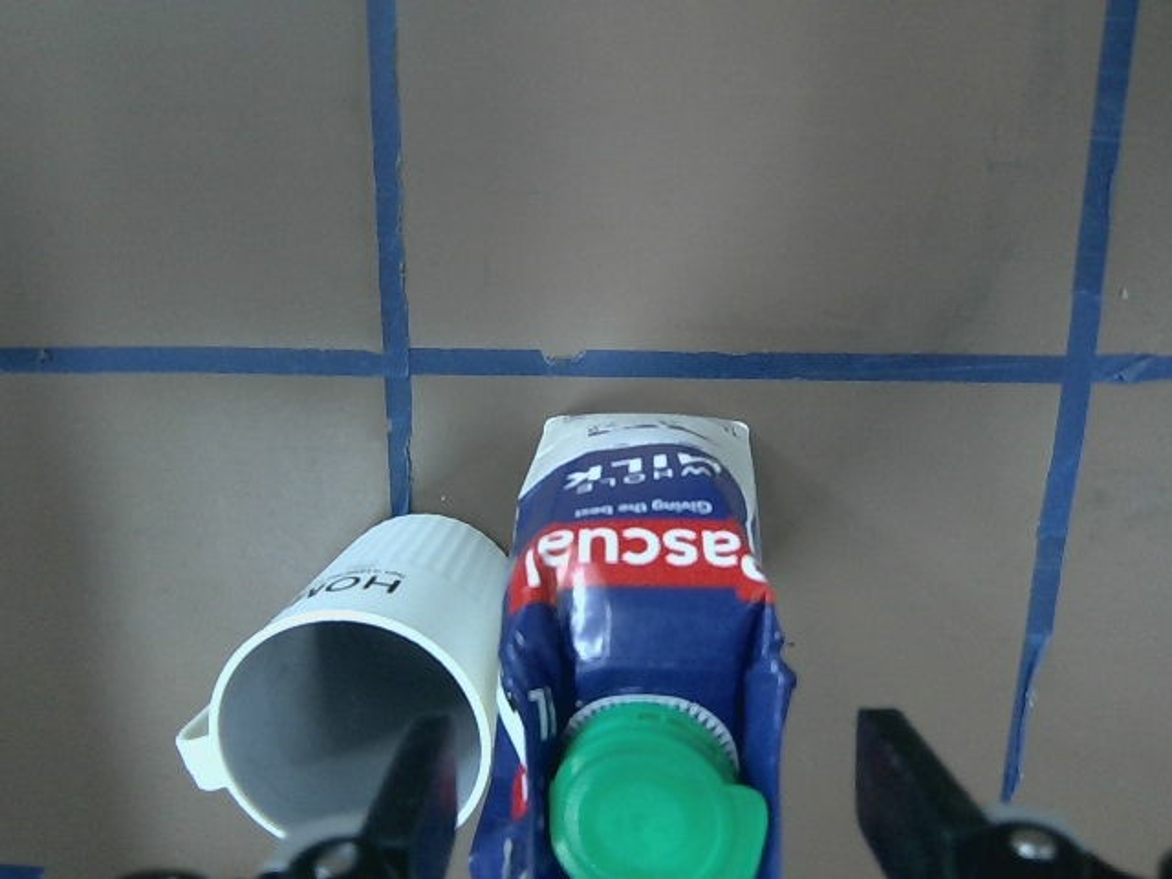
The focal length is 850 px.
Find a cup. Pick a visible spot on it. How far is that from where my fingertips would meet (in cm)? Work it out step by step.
Where the fingertips would meet: pixel (652, 746), depth ≈ 16.0 cm
Cup: pixel (392, 651), depth ≈ 33.9 cm
Forward = object depth - fingertip depth = 33.9 - 16.0 = 17.9 cm
Right of the fingertips ≈ -9.0 cm
Down from the fingertips ≈ 2.7 cm
Straight-line distance = √(forward² + right² + down²) = √(17.9² + (-9.0)² + 2.7²) = 20.2 cm
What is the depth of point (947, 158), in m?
0.286
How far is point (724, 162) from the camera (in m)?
0.292
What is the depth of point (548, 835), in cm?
14.0
